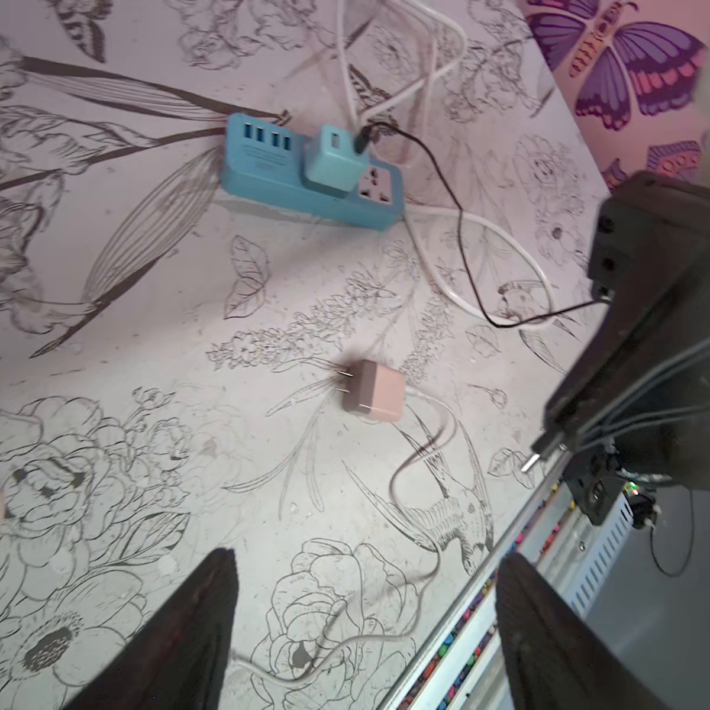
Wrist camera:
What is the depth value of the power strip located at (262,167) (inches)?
12.2 in
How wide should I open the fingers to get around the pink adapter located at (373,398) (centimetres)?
5.2 cm
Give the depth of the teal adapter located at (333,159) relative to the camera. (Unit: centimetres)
29.0 cm
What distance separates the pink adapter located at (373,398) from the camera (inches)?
12.6 in
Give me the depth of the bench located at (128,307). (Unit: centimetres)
27.5 cm
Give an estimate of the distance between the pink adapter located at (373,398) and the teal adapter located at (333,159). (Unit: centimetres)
17.1 cm
